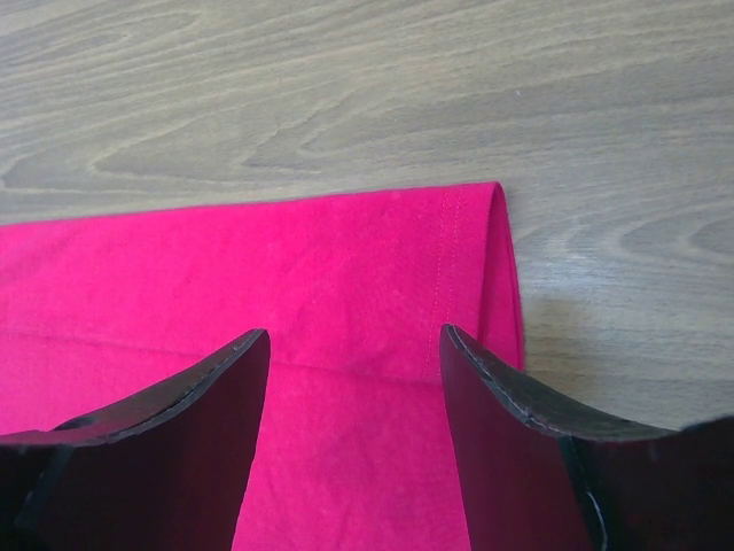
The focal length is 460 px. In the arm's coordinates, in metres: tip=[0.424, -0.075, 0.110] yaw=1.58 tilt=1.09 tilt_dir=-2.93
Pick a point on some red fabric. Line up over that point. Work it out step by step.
Red fabric: pixel (116, 301)
Going straight down, the gripper lands at: (416, 344)
Offset right in the picture ≈ -0.201 m
Offset up in the picture ≈ 0.032 m
Picture right, in the arm's axes = (cos(yaw), sin(yaw)) = (cos(1.58), sin(1.58)) = (-0.009, 1.000)
Picture up, in the arm's axes = (-sin(yaw), cos(yaw)) = (-1.000, -0.009)
Move = offset right × picture right + offset up × picture up = -0.201 × (-0.009, 1.000) + 0.032 × (-1.000, -0.009) = (-0.030, -0.201) m
New position = tip + move = (0.424, -0.075) + (-0.030, -0.201) = (0.394, -0.276) m
Distance to move = √((-0.030)² + (-0.201)²) = 0.203 m
Lined up to begin with (within 0.02 m)? 0.203 ≥ 0.02, so no
